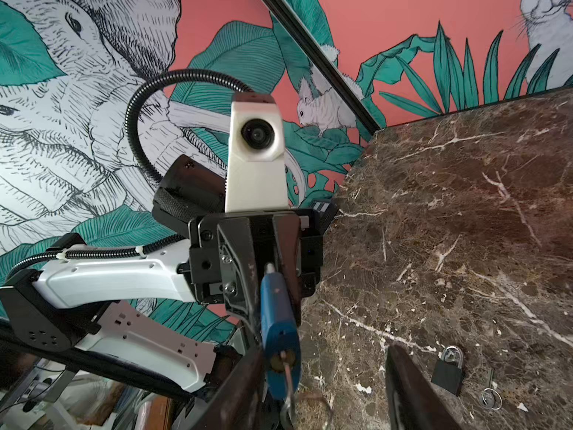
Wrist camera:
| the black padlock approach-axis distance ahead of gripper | 12.4 centimeters |
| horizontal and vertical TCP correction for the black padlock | right by 15.4 centimeters, down by 21.1 centimeters |
